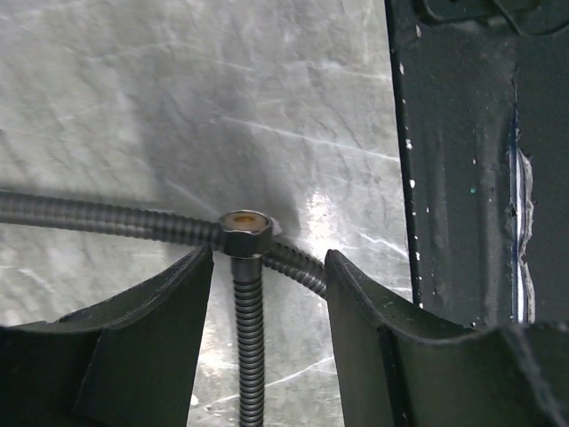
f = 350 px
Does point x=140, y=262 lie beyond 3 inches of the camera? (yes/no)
yes
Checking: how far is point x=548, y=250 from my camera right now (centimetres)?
20.4 centimetres
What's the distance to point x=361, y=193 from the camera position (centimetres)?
18.3 centimetres
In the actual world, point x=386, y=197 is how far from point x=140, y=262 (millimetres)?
131 millimetres
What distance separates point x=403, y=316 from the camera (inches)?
3.2 inches
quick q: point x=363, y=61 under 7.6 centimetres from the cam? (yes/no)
no
